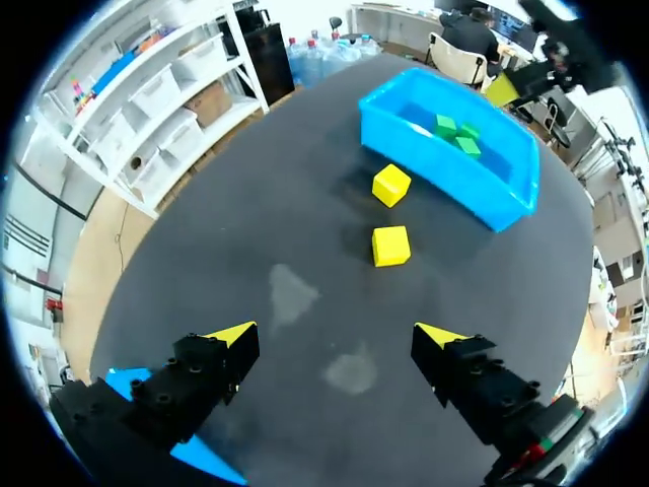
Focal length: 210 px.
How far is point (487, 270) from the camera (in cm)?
20.6
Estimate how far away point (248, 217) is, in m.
0.245
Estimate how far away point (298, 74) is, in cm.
127.7
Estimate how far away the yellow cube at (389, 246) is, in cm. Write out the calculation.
Real size ~ 3.3 cm
Edges: (373, 248), (408, 244)
Size in the image = sqrt((408 - 373)**2 + (248 - 244)**2) = 35 px
Distance from the camera = focal length * real size / size in the image = 210 * 3.3 / 35 = 19.8 cm
